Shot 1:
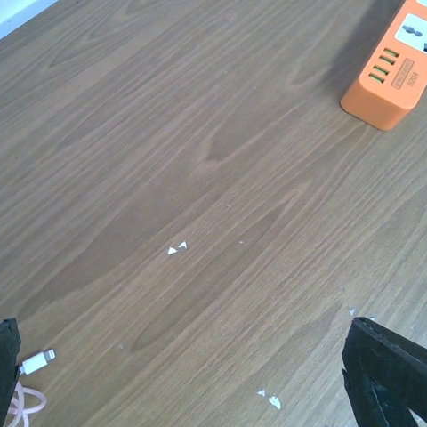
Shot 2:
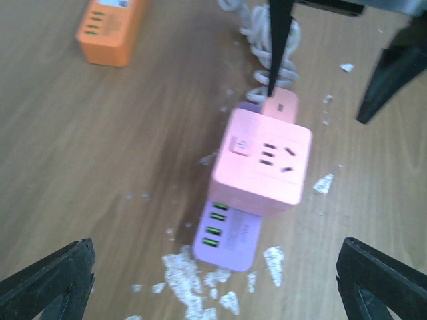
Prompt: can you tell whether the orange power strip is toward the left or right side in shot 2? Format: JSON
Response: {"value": "left"}

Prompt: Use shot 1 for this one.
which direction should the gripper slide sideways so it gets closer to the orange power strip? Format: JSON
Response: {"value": "right"}

